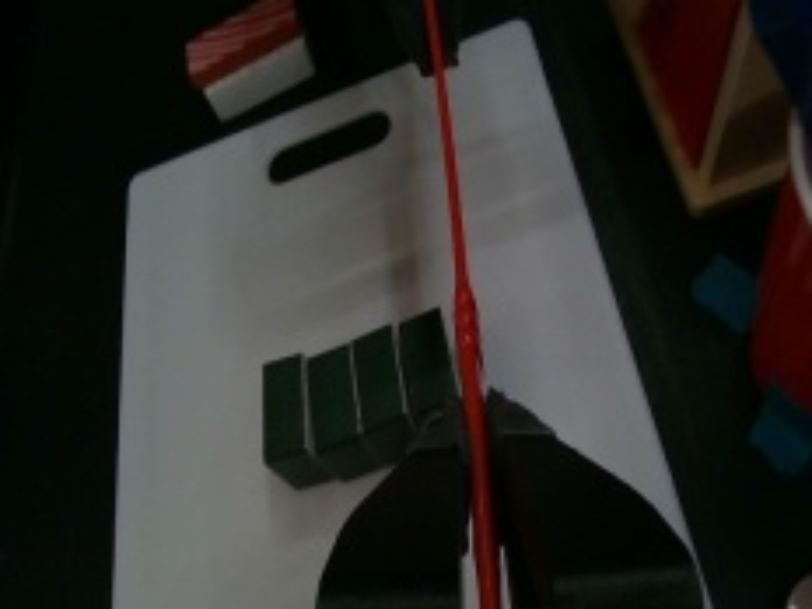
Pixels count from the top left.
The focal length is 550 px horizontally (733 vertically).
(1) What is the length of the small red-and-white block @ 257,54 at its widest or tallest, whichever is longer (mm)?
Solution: roughly 68 millimetres
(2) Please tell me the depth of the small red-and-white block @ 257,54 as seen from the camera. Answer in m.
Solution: roughly 0.321 metres
